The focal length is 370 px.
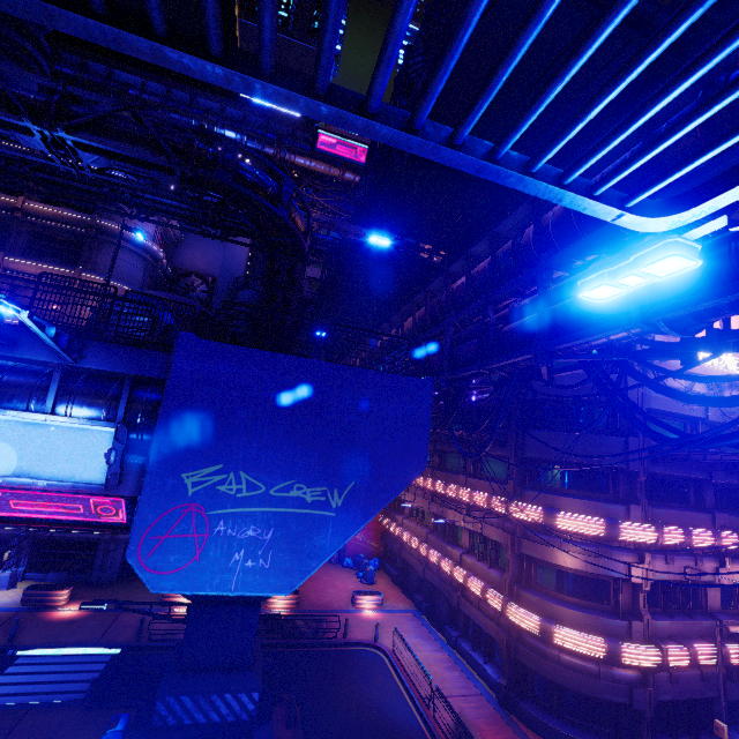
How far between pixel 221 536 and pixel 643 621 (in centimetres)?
1778

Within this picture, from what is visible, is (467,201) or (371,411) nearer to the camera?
(371,411)

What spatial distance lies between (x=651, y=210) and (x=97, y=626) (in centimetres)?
2838

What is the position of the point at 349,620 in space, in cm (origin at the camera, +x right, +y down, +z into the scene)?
(-132, 1646, 2422)

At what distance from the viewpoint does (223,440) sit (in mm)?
9461

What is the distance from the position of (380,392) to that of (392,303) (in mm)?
10085

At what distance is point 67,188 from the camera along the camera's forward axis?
71.7ft

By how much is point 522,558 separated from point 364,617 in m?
12.5

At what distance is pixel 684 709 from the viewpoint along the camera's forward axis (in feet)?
54.0

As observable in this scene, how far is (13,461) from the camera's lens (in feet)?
26.8

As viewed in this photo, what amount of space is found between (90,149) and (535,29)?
21060mm

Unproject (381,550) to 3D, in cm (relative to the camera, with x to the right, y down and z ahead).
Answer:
(120, 1793, 3666)

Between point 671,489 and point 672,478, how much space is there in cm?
56

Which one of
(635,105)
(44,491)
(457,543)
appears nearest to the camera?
(635,105)

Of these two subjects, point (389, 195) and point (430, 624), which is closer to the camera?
point (389, 195)

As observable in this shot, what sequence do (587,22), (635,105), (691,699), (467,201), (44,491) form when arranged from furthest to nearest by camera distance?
(691,699) > (467,201) > (44,491) > (635,105) > (587,22)

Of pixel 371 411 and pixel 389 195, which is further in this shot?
pixel 389 195

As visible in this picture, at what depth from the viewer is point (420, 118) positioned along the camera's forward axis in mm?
1307

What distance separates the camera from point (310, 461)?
9.98m

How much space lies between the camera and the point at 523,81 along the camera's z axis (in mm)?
7719

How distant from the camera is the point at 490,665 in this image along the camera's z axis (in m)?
19.6

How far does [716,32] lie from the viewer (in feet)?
19.9

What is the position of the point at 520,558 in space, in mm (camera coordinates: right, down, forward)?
(7704, 9652, 18891)
